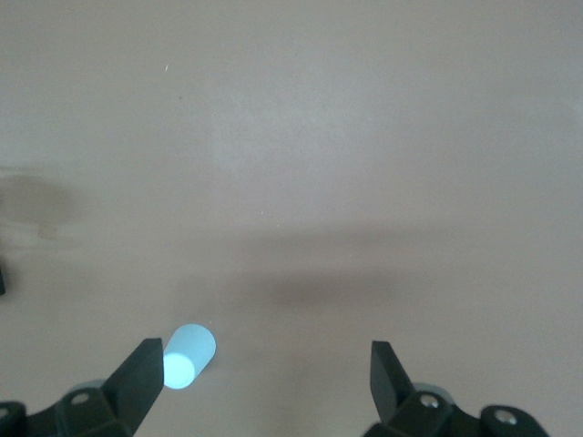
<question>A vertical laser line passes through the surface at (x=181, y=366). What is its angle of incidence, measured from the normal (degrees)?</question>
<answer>8 deg.</answer>
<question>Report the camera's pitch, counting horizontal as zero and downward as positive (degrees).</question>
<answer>82 deg.</answer>
